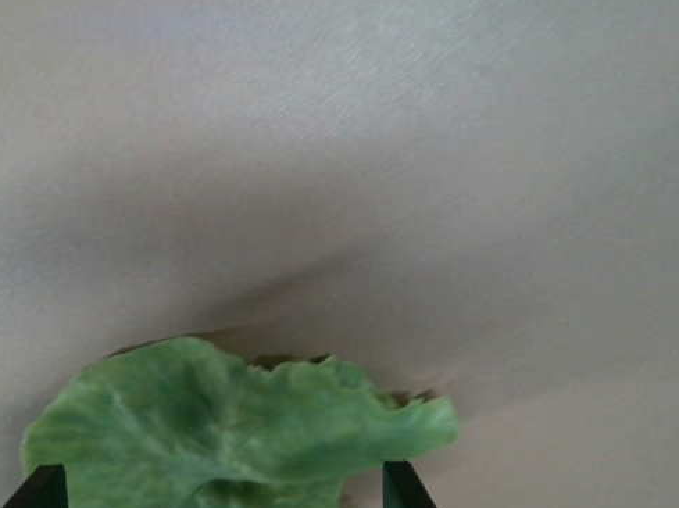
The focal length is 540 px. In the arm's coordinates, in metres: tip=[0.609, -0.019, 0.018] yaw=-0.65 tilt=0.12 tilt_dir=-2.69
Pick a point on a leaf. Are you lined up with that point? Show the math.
Leaf: at (217, 475)
Where the gripper would land: (230, 444)
Error right in the image ≈ -0.006 m
Error up in the image ≈ -0.016 m
Image right, in the arm's axes = (cos(yaw), sin(yaw)) = (cos(-0.65), sin(-0.65)) = (0.796, -0.605)
Image up, in the arm's axes = (-sin(yaw), cos(yaw)) = (0.605, 0.796)
Move = error right · image right + error up · image up = -0.006 · (0.796, -0.605) + (-0.016) · (0.605, 0.796) = (-0.014, -0.009) m
Goal = tip + move = (0.609, -0.019) + (-0.014, -0.009) = (0.595, -0.028) m
Length of the move = √((-0.014)² + (-0.009)²) = 0.017 m
Lined up (within 0.02 m)? 0.017 < 0.02, so yes
